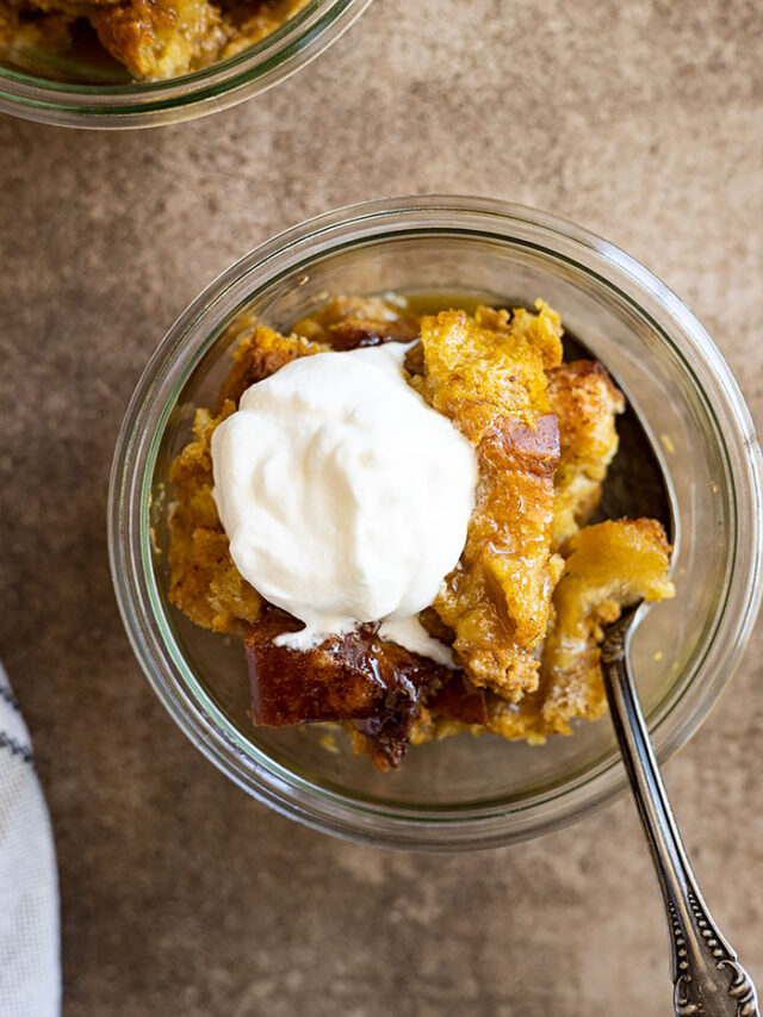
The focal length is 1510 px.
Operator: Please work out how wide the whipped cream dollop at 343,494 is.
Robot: 3.8 centimeters.
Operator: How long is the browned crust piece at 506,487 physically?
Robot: 5.6 centimeters.
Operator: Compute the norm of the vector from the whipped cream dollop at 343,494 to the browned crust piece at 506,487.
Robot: 2.4 centimeters.
